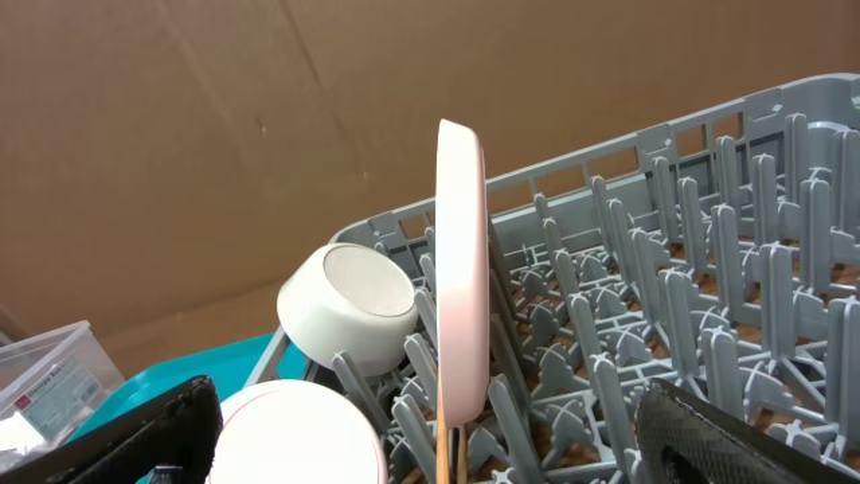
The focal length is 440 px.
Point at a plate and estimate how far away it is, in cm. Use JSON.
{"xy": [461, 269], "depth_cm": 18.5}
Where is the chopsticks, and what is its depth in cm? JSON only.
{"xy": [441, 463], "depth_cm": 23.5}
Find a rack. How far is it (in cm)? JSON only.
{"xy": [753, 114], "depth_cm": 38.8}
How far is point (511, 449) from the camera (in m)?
0.232
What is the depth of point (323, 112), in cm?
56.9
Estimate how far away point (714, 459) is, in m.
0.070
